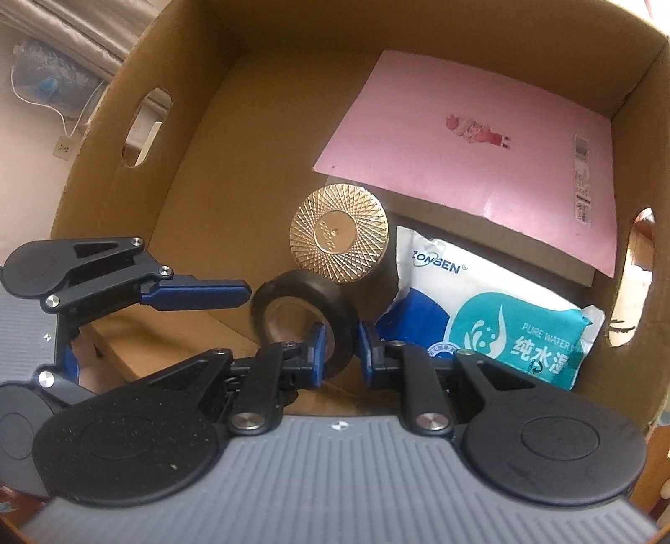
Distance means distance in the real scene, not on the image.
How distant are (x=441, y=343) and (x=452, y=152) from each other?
4.62 inches

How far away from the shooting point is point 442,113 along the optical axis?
0.641 feet

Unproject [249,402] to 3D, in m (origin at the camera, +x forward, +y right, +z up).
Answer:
(0.062, -0.020, -0.033)

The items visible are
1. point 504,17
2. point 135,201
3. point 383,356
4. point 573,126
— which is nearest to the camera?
point 383,356

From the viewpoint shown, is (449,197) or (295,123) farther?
(295,123)

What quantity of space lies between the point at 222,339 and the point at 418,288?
150 millimetres

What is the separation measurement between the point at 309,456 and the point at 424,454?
0.80 inches

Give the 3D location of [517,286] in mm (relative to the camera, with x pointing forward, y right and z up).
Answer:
(133, 86, -15)

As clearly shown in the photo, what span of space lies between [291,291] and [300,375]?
0.187ft

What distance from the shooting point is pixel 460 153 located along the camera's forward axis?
0.180 metres

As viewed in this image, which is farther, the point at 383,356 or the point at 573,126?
the point at 573,126

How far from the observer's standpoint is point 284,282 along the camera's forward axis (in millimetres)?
145

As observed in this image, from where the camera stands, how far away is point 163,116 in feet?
0.798

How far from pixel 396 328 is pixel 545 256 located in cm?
11.2

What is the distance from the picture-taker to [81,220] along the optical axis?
197 mm

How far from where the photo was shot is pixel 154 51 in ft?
0.640

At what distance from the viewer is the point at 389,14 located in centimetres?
18.8

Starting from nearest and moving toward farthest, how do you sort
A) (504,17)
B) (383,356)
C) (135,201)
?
(383,356) → (504,17) → (135,201)

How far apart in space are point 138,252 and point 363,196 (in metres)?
0.141

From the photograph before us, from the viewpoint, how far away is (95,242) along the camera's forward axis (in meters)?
0.152

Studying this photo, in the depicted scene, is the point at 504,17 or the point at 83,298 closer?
the point at 83,298

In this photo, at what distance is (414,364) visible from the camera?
86 millimetres

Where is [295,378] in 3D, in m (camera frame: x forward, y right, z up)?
(0.091, -0.013, -0.038)
